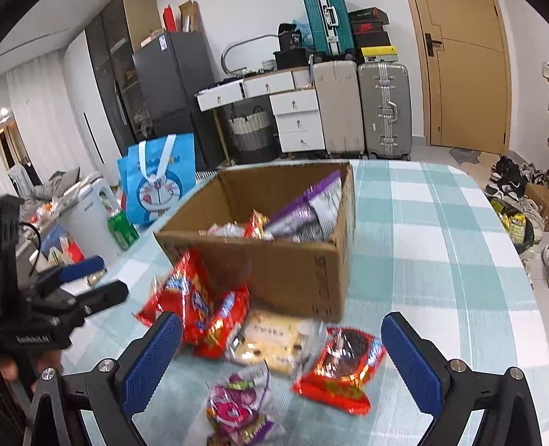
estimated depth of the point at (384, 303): 251 mm.
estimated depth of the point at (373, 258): 315 mm.
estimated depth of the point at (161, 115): 2238 mm.
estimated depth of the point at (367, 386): 177 mm.
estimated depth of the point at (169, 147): 709 mm.
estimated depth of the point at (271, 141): 2264 mm.
